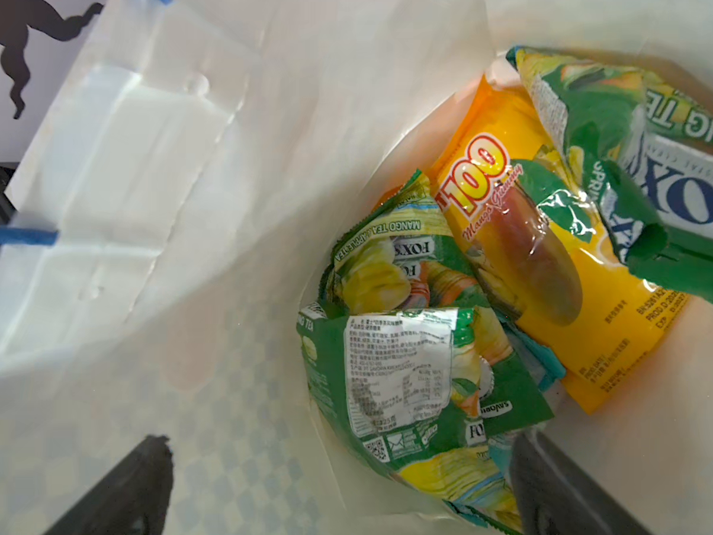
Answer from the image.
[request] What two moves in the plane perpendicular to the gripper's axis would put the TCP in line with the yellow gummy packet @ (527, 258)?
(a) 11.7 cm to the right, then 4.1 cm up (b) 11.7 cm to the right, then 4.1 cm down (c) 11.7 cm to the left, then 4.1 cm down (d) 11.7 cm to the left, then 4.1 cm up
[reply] b
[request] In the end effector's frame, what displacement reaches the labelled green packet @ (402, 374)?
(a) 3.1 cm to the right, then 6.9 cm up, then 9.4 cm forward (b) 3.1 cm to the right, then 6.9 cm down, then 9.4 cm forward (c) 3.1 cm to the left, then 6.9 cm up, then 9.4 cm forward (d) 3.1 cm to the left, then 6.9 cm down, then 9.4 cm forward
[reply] b
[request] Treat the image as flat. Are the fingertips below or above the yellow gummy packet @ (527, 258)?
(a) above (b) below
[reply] b
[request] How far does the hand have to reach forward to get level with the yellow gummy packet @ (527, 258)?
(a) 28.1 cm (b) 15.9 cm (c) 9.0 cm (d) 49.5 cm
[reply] b
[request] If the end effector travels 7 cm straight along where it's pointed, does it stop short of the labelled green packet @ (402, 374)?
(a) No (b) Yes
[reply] b
